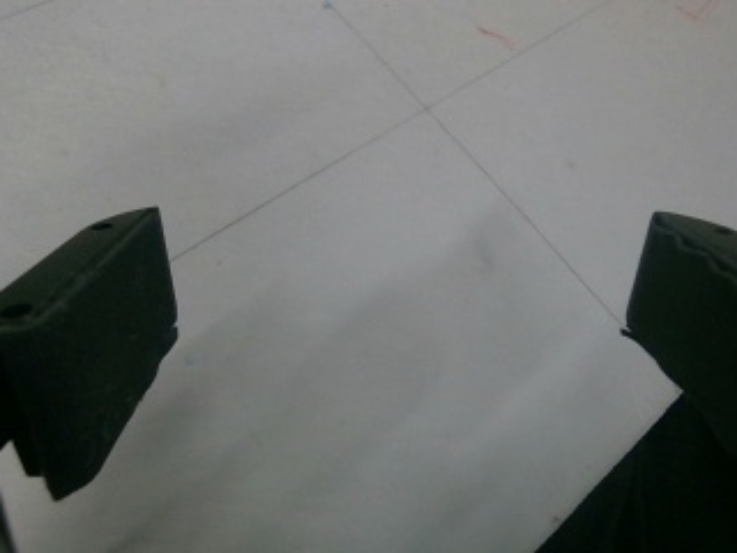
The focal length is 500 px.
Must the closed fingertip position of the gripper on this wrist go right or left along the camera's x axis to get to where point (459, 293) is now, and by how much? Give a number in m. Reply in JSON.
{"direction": "right", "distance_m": 0.019}

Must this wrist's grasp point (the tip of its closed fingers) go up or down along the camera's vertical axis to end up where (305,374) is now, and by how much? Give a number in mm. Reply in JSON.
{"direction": "down", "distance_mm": 29}

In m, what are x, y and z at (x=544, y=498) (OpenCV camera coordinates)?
(0.042, 0.053, 0.119)

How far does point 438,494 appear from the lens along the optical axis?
0.382 ft

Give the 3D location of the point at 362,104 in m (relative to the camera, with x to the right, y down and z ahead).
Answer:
(-0.002, -0.053, 0.154)

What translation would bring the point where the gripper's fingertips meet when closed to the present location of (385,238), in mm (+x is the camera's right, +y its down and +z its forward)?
(0, -6, 31)

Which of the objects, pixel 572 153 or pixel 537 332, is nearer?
pixel 537 332

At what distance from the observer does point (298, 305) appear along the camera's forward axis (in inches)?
5.06

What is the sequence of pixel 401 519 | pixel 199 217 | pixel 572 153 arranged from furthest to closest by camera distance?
pixel 572 153
pixel 199 217
pixel 401 519

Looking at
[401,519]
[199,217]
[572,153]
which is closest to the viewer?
[401,519]

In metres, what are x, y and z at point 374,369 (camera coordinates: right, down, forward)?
(0.002, 0.023, 0.125)

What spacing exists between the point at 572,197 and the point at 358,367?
8.4cm

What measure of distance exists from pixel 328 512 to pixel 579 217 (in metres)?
0.108

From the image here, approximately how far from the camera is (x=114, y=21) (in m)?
0.153

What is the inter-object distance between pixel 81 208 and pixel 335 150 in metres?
0.070

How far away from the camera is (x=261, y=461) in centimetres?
11.4

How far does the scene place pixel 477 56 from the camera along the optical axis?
0.166m

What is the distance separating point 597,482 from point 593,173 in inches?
3.57

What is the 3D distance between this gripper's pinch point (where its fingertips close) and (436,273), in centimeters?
3.2

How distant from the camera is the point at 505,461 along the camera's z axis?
0.121 metres

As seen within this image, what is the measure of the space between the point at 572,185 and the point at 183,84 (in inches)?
4.78

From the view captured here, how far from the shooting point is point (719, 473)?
0.410 feet

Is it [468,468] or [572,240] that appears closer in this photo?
[468,468]

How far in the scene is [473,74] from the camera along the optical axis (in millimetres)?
163

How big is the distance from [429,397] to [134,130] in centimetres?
10.9

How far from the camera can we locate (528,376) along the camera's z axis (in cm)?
13.0
